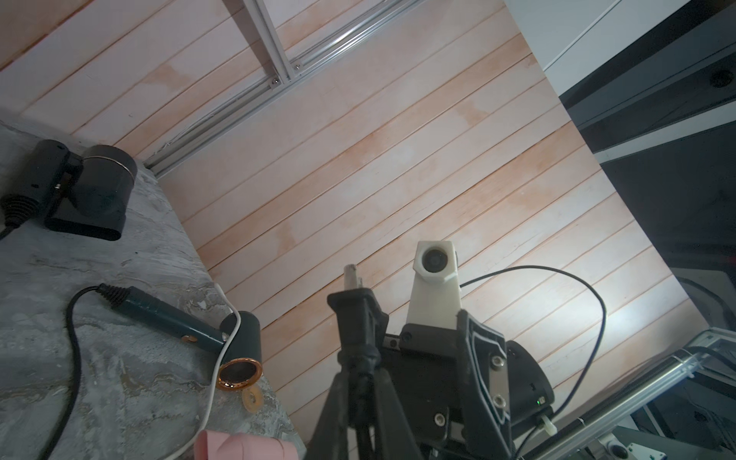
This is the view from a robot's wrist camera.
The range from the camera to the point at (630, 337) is 24.5 in.
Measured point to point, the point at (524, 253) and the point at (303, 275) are 21.3 in apart.
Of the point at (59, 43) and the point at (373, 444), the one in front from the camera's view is the point at (373, 444).
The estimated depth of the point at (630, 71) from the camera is 61.5 in.
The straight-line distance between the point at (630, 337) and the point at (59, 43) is 46.3 in.
